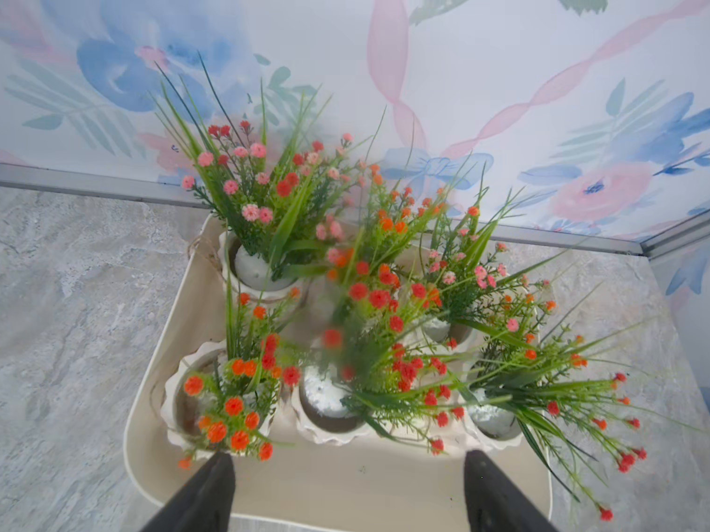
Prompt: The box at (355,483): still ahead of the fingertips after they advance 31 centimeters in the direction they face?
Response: no

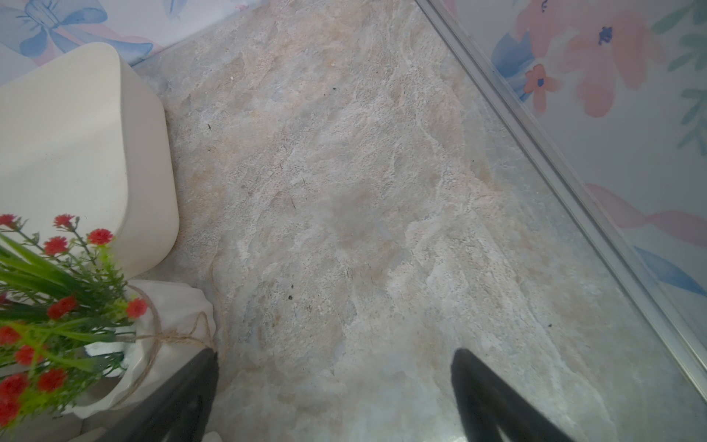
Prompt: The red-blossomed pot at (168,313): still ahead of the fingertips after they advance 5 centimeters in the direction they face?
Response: yes

